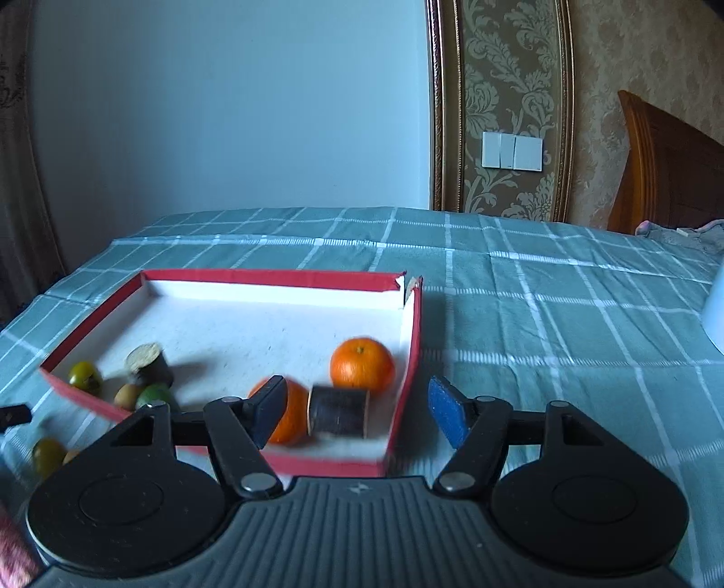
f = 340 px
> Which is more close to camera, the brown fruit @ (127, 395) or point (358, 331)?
The brown fruit @ (127, 395)
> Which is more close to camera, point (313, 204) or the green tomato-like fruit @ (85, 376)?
The green tomato-like fruit @ (85, 376)
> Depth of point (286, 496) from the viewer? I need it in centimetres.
5.2 cm
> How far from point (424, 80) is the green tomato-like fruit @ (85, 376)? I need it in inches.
33.8 in
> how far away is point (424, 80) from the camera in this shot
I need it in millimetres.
684 mm
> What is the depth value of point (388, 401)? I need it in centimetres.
22.1 cm
